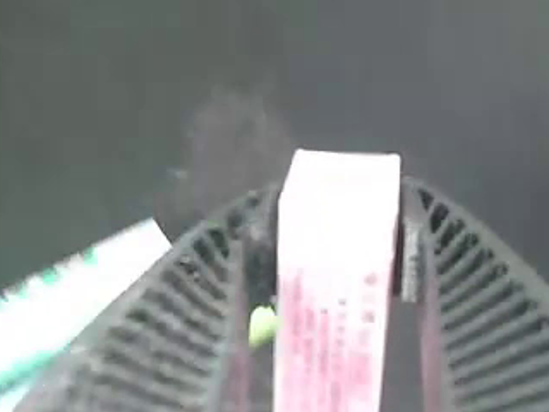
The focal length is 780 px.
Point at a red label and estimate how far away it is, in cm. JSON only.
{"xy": [335, 332], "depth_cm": 12.2}
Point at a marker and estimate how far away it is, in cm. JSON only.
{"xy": [14, 335], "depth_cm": 24.5}
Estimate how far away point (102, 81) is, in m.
0.287
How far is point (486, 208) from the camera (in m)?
0.317
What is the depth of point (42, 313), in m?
0.249
